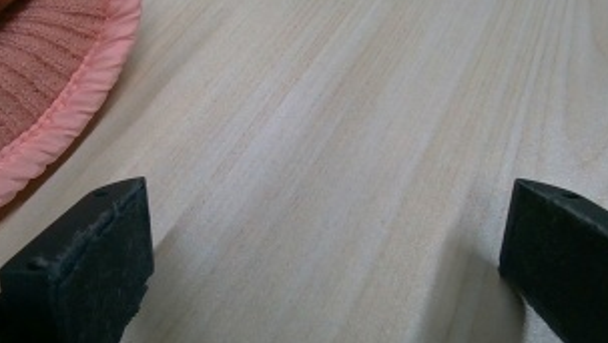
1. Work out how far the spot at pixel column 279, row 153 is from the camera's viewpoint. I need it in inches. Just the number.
4.7
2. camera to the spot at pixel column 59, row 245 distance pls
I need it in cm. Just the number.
6.2
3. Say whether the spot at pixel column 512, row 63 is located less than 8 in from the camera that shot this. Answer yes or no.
yes
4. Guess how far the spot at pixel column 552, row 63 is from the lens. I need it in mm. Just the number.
137
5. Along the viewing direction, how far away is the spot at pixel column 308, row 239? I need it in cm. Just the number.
10.8
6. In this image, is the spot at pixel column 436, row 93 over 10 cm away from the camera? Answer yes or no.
yes
